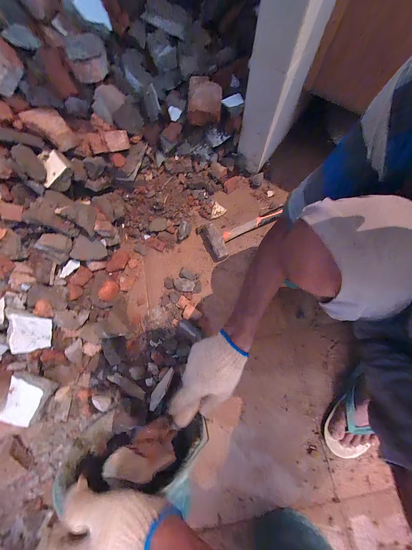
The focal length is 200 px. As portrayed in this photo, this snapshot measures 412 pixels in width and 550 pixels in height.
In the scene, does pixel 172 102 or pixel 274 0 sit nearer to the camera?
pixel 274 0

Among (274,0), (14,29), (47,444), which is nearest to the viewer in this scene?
(274,0)

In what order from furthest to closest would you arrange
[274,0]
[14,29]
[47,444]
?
[47,444], [14,29], [274,0]

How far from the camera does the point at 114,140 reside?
18.96 inches

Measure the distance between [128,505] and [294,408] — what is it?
0.432 metres

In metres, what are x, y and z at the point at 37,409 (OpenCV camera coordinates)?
(-0.380, 0.303, 0.448)

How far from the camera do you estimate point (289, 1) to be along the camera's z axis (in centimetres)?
37.6

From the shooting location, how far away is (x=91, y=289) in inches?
23.37

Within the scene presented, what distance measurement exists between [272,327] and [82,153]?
687 millimetres

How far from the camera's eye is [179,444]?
439 millimetres

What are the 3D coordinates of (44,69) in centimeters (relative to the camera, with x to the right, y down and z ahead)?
(-35.1, -44.4, 43.0)

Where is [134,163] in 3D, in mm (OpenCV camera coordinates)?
(-197, -306, 546)

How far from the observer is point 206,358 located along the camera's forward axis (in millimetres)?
344

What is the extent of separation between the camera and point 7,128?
1.423 ft

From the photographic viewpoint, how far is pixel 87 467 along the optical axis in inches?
16.30

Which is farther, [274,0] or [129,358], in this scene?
[129,358]

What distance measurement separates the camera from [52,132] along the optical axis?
0.452 metres

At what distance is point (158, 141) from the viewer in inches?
21.91

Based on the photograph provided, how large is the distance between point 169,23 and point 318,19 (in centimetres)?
36.6

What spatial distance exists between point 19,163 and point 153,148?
1.029 feet

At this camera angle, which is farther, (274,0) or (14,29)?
(14,29)

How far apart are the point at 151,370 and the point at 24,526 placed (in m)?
0.395

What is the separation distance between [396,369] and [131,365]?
22.65 inches
